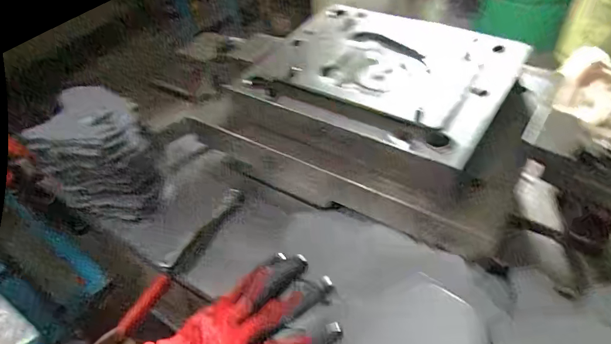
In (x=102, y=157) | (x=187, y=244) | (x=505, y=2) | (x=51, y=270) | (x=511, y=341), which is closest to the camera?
(x=511, y=341)

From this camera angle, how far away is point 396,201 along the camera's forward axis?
516 mm

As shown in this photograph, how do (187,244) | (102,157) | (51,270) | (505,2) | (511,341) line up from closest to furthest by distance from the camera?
(511,341) → (102,157) → (187,244) → (51,270) → (505,2)

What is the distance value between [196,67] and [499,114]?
513 millimetres

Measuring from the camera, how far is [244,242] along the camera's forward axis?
73.7 centimetres

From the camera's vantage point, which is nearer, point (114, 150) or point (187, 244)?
point (114, 150)

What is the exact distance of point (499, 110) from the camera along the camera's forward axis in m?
0.556

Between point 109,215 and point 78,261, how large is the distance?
0.771ft

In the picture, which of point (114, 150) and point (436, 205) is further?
point (114, 150)

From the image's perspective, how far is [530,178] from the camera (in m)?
0.563

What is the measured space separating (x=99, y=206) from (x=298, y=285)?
1.554 ft

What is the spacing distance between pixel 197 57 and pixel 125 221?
1.001ft

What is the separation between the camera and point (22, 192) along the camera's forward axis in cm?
83.9

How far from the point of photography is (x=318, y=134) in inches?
22.05

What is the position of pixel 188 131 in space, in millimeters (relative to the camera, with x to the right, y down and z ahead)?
(-206, -71, 791)

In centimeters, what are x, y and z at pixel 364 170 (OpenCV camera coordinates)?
(7.1, -0.2, 54.2)

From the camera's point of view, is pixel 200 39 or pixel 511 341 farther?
pixel 200 39

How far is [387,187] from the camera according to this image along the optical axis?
20.89 inches

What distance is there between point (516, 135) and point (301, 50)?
0.332 m

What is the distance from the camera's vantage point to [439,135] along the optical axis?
0.501 meters

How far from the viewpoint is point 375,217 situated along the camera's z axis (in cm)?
55.9

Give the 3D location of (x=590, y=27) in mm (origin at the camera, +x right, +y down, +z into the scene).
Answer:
(869, -439, 1368)

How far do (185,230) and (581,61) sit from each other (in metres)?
0.749
